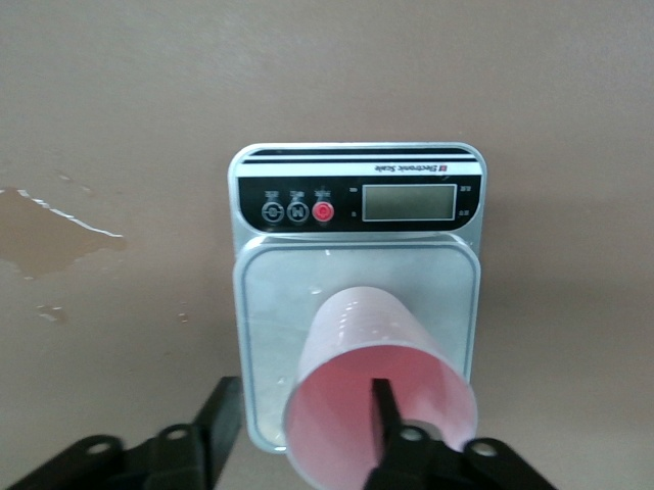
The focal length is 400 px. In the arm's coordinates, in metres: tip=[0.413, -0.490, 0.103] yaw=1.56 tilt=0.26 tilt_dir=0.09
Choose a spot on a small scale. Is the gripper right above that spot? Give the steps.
Small scale: pixel (276, 306)
Spot straight below the gripper: (305, 398)
Gap right in the picture ≈ -0.020 m
Gap up in the picture ≈ 0.001 m
Picture right, in the arm's axes = (cos(yaw), sin(yaw)) = (cos(1.56), sin(1.56)) = (0.011, 1.000)
Picture up, in the arm's axes = (-sin(yaw), cos(yaw)) = (-1.000, 0.011)
Move = gap right × picture right + gap up × picture up = -0.020 × (0.011, 1.000) + 0.001 × (-1.000, 0.011) = (-0.001, -0.020) m
New position = tip + move = (0.413, -0.490) + (-0.001, -0.020) = (0.412, -0.510) m
Distance to move = √((-0.001)² + (-0.020)²) = 0.02002 m
Lined up (within 0.02 m)? 0.02002 ≥ 0.02, so no
